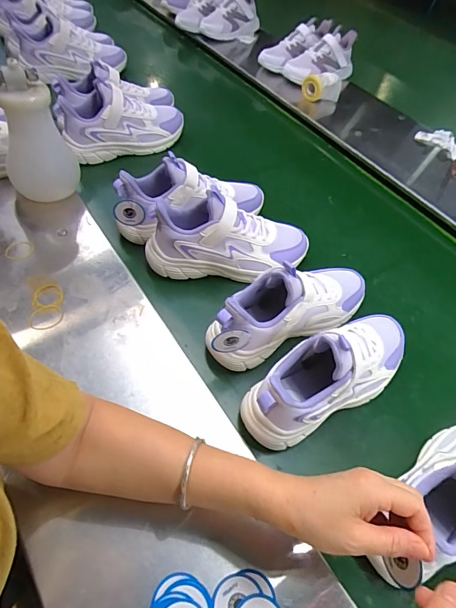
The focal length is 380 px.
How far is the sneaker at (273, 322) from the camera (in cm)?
51.7
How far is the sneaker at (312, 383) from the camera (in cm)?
46.9
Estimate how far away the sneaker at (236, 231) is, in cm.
59.6
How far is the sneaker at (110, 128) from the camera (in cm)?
77.9
